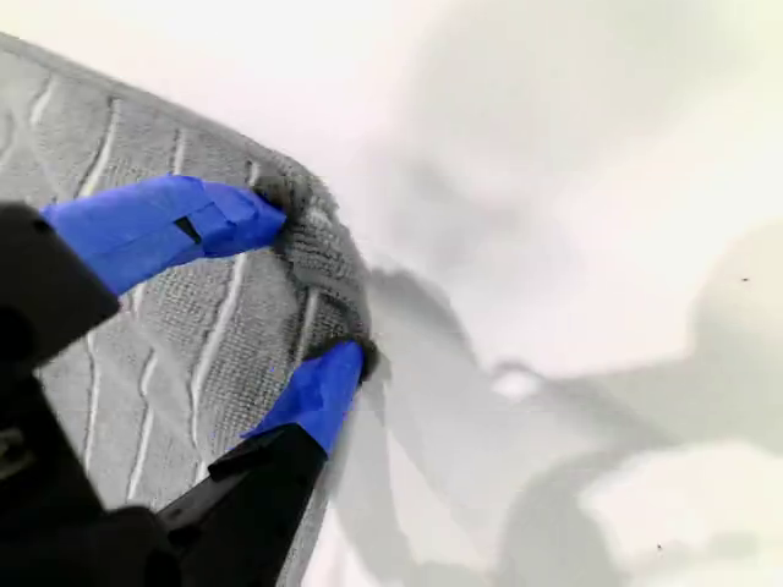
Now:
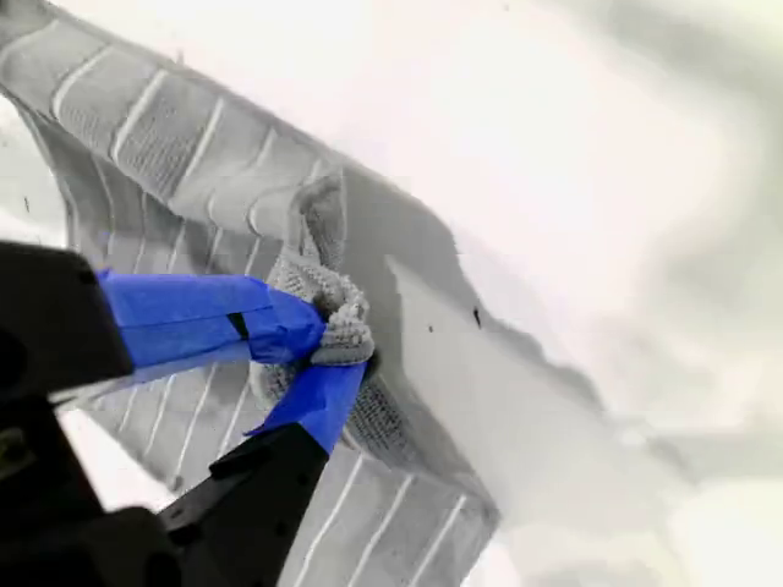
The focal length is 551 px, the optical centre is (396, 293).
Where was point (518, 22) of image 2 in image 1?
out of view
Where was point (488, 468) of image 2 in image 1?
hidden
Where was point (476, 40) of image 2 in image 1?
out of view
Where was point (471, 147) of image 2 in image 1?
out of view
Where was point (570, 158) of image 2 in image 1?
out of view
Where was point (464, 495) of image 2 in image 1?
hidden
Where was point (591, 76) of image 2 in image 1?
out of view
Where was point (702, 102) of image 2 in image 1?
out of view
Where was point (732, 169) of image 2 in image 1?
out of view
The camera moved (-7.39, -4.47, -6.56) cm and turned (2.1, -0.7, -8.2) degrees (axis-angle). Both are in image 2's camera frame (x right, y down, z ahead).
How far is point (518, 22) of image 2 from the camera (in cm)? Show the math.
Same point in image 1: out of view, so can't triangulate
Depth ≈ 20.7 cm
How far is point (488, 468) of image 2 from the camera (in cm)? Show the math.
Same point in image 1: hidden, so can't triangulate
Depth ≈ 24.7 cm
